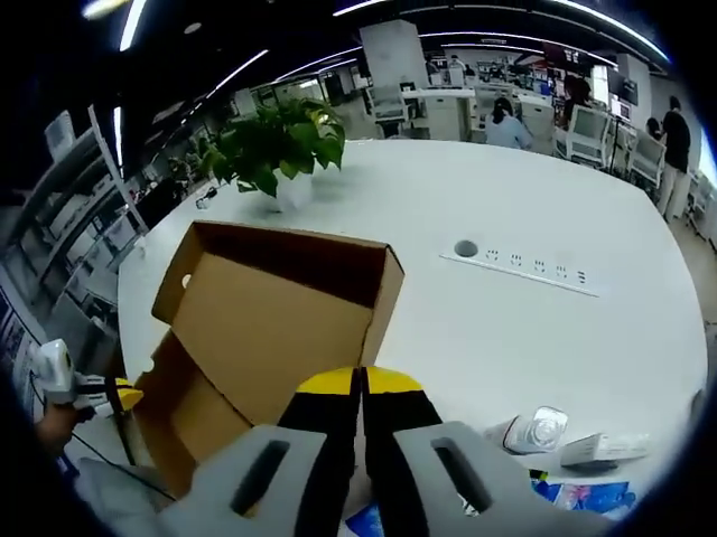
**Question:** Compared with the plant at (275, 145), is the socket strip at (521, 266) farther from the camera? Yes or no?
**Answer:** no

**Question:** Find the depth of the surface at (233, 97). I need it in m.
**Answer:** about 4.46 meters

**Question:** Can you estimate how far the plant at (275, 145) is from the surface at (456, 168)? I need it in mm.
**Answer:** about 467 millimeters

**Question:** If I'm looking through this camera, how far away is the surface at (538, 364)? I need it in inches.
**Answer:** about 8 inches

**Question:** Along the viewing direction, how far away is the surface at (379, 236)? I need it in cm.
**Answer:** about 43 centimeters

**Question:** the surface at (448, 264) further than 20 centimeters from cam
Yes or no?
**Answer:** yes

